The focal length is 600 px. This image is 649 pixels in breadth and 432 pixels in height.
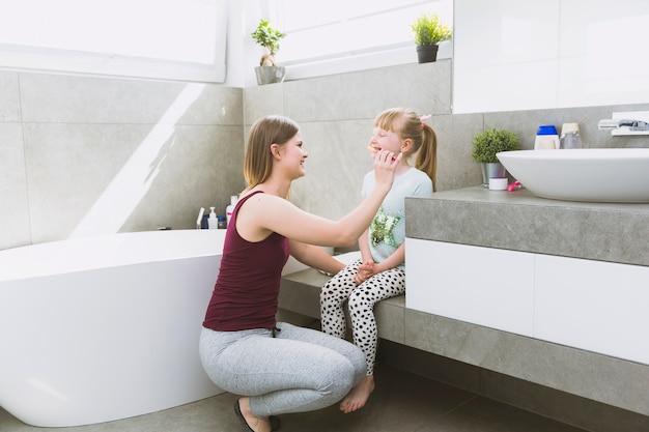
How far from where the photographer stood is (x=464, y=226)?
6.08 feet

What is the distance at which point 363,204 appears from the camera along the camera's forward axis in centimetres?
194

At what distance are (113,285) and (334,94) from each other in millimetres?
1470

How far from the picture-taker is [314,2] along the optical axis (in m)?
3.48

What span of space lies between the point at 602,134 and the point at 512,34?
20.9 inches

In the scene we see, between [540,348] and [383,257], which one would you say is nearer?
[540,348]

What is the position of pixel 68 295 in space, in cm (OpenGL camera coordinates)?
(-88, -27, -208)

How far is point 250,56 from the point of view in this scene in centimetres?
372

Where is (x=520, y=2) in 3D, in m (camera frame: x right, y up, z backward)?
(0.73, 0.80, -2.25)

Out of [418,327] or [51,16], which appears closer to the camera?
[418,327]

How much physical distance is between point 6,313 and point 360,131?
5.62 feet

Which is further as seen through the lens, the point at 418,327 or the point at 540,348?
the point at 418,327

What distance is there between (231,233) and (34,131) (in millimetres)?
1364

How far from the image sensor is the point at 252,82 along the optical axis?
12.2ft

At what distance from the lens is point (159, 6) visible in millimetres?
3391

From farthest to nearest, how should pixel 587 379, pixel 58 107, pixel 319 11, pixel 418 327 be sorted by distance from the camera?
pixel 319 11 → pixel 58 107 → pixel 418 327 → pixel 587 379

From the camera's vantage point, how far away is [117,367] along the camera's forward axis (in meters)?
2.21

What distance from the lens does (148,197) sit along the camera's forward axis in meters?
3.27

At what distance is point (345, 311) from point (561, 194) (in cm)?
91

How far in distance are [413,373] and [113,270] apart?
4.53ft

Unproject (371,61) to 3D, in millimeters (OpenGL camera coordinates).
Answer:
(248, 814, -3186)

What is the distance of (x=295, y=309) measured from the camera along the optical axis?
2.50m

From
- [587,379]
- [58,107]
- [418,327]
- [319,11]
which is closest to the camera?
[587,379]
